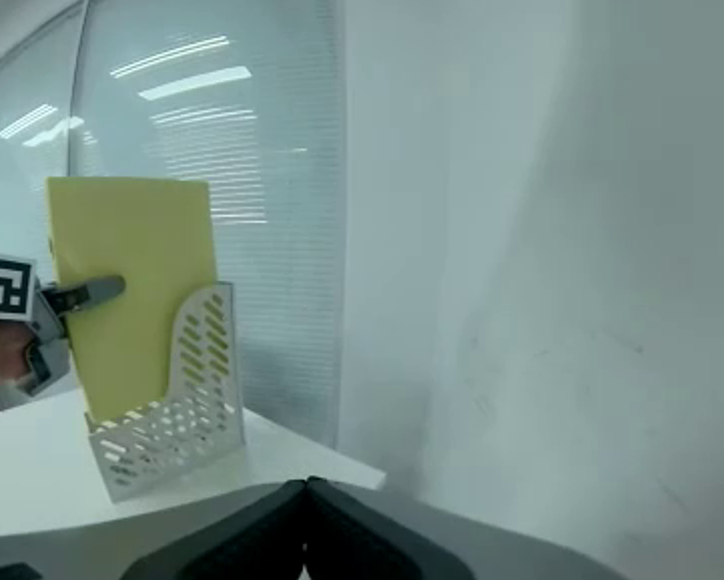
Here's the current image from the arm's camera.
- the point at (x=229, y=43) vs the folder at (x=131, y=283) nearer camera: folder at (x=131, y=283)
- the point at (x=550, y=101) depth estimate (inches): 14.0
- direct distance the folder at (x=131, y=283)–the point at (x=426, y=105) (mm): 888
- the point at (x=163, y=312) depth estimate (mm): 376
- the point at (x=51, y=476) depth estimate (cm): 30.1
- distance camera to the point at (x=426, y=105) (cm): 83.8
